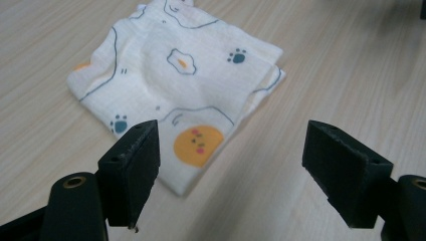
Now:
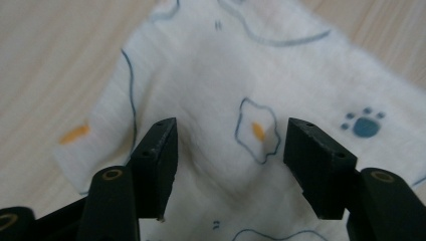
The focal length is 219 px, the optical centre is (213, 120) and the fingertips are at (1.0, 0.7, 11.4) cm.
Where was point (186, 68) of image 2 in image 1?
[145, 36]
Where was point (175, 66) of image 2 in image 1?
[139, 35]
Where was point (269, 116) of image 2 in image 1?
[190, 58]
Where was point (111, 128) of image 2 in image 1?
[102, 61]
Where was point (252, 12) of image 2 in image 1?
[182, 15]
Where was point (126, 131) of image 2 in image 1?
[111, 61]
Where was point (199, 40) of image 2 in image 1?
[153, 26]
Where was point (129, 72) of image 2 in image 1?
[114, 37]
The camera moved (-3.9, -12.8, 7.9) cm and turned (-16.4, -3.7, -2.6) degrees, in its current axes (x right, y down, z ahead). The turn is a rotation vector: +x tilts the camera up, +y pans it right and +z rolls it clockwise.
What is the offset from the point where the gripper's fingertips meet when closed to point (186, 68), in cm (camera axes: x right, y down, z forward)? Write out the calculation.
In image 1: (145, 36)
Lens distortion: small
Corrected for the turn = (145, 36) rotated by (16.4, 3.7, 2.6) degrees = (156, -48)
Shift in y = -48 − 68 = -116 px
Pixels from centre = -48 − 120 = -168 px
Depth = (focal length × move down − pixels from centre × move ahead) ÷ shift = (219 × (-12.8) − (-168) × 7.9) ÷ (-116) = (-2803.2 − (-1327.2)) ÷ (-116) = -1476 ÷ (-116) = 12.7 cm
Right of the camera = (x − centre x) × depth ÷ focal length = (186 − 213) × 12.7 ÷ 219 = -1.6 cm
Down from the camera = (y − centre y) × depth ÷ focal length = (68 − 120) × 12.7 ÷ 219 = -3.0 cm
Offset = (right, down, depth) − fingertips = (-1.6, -3.0, 12.7) − (1.0, 0.7, 11.4) = (-2.6, -3.7, 1.3) cm
If I closed now, would that point be between the fingertips? no
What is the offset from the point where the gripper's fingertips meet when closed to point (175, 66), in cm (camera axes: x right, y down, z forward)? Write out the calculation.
In image 1: (139, 35)
Lens distortion: small
Corrected for the turn = (139, 35) rotated by (16.4, 3.7, 2.6) degrees = (149, -50)
Shift in y = -50 − 66 = -116 px
Pixels from centre = -50 − 120 = -170 px
Depth = (focal length × move down − pixels from centre × move ahead) ÷ shift = (219 × (-12.8) − (-170) × 7.9) ÷ (-116) = (-2803.2 − (-1343)) ÷ (-116) = -1460.2 ÷ (-116) = 12.6 cm
Right of the camera = (x − centre x) × depth ÷ focal length = (175 − 213) × 12.6 ÷ 219 = -2.2 cm
Down from the camera = (y − centre y) × depth ÷ focal length = (66 − 120) × 12.6 ÷ 219 = -3.1 cm
Offset = (right, down, depth) − fingertips = (-2.2, -3.1, 12.6) − (1.0, 0.7, 11.4) = (-3.2, -3.8, 1.2) cm
If I closed now, would that point be between the fingertips? no
